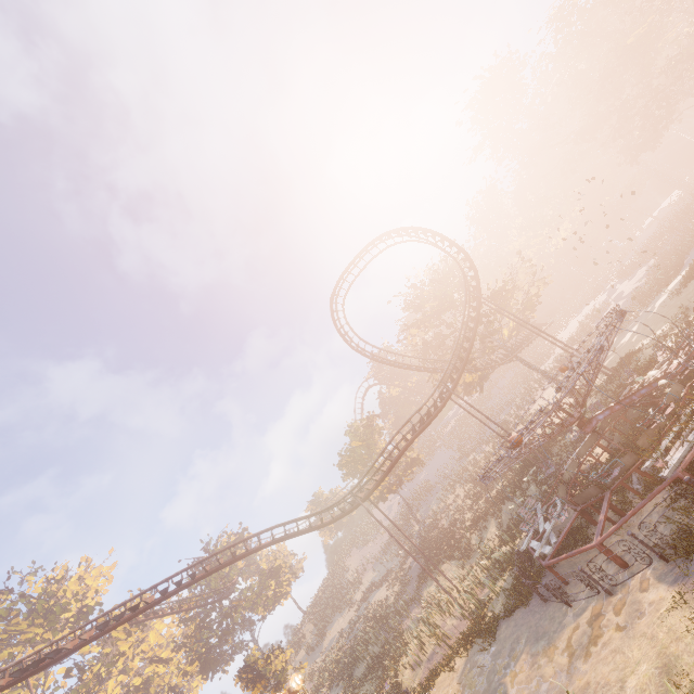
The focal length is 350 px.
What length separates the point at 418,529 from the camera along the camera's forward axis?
143ft

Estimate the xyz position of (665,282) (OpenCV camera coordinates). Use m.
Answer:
(29.26, -5.93, 31.91)

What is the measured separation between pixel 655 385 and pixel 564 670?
11552mm

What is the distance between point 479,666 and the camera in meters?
14.0

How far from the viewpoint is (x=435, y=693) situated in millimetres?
16125

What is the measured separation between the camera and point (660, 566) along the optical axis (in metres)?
8.86

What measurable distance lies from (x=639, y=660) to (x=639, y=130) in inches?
2602

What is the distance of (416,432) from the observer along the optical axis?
25406 mm

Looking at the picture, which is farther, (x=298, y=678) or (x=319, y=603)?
(x=319, y=603)

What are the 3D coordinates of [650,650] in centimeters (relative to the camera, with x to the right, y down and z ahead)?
(628, 628, 720)

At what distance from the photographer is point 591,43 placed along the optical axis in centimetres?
5016

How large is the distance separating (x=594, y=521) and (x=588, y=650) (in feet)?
19.3

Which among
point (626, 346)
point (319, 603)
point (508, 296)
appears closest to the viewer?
point (626, 346)

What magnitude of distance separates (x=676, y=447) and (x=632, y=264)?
157 feet

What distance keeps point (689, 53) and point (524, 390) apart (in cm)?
4715

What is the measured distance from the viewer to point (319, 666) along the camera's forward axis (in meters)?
39.7

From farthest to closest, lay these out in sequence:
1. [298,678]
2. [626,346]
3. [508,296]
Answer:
1. [508,296]
2. [626,346]
3. [298,678]

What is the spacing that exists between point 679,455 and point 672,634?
15.0 feet

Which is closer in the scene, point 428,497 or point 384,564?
point 384,564

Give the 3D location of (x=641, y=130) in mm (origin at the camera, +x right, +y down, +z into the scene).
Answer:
(40089, -29457, 47250)

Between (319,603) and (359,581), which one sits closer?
(359,581)

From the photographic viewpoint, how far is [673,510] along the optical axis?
9336 mm

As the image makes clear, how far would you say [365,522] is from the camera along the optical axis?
71.4m
